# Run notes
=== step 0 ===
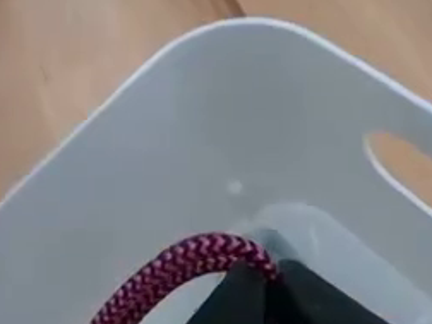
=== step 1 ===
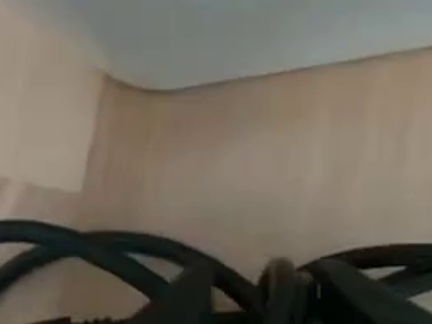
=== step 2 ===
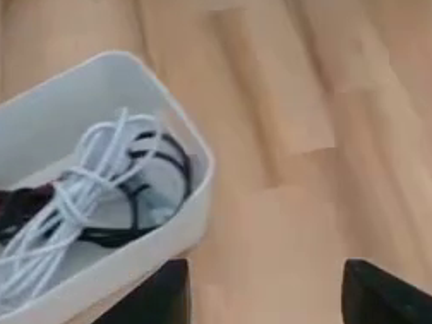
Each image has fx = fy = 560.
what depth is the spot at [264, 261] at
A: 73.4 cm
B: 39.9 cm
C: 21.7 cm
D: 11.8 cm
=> B
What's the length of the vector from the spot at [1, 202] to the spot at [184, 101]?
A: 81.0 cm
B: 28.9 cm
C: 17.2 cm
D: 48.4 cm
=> C
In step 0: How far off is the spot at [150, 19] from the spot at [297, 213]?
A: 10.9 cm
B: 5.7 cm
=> A
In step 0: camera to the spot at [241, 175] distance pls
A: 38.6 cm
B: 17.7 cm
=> B
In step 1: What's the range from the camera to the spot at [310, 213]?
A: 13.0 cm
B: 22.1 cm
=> A
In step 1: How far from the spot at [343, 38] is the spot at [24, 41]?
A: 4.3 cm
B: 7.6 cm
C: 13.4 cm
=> B
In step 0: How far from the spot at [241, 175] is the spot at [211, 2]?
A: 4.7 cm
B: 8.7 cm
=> B
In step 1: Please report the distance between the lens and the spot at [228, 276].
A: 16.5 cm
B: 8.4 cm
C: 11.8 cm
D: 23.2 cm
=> C
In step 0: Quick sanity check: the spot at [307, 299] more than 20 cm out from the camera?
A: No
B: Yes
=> A
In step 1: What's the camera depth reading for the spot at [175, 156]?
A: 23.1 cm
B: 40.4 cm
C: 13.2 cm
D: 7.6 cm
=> C
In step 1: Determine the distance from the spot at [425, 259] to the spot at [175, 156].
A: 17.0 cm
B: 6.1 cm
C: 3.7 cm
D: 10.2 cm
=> B
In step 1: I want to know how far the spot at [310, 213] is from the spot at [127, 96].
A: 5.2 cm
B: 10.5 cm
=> A
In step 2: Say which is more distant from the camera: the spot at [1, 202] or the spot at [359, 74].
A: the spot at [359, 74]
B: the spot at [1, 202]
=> A
